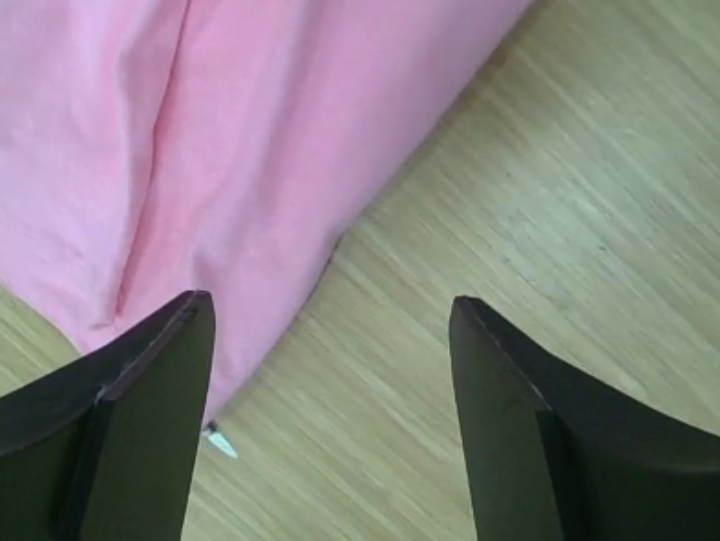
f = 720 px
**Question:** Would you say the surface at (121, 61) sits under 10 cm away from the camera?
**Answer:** No.

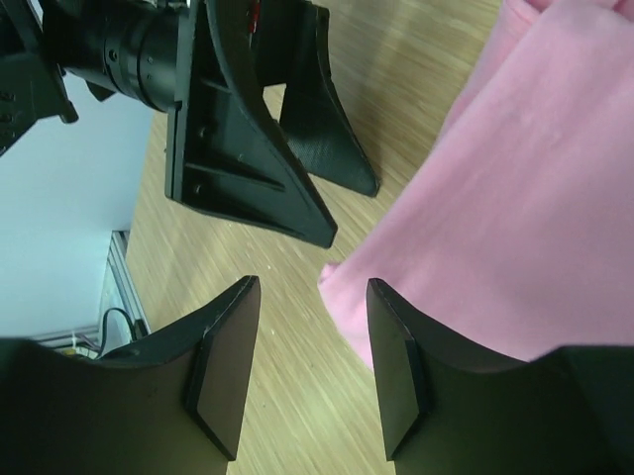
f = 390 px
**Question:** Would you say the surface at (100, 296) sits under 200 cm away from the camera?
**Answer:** Yes.

